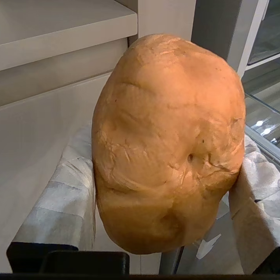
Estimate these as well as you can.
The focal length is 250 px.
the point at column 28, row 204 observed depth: 11 inches
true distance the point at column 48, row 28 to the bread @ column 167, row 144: 6 inches
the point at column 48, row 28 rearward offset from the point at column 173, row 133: 4 inches
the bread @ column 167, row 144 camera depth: 4 inches
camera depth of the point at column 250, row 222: 4 inches
